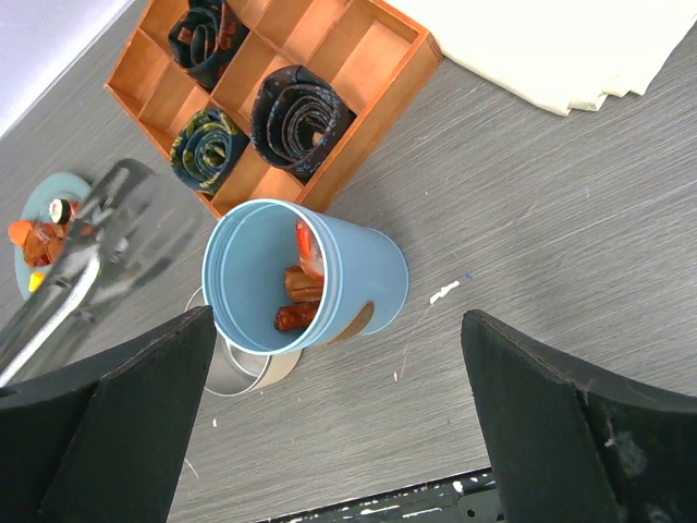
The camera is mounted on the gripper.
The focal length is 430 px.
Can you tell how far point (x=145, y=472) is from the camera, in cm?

Somewhere near 10.1 centimeters.

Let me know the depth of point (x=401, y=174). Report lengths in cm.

It's 40.8 centimeters away.

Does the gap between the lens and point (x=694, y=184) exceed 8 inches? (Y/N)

Y

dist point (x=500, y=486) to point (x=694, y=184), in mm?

~309 millimeters

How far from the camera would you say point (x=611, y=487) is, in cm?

Its depth is about 6.6 centimeters.

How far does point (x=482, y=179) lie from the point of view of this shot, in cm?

I'd estimate 37.3 centimeters.

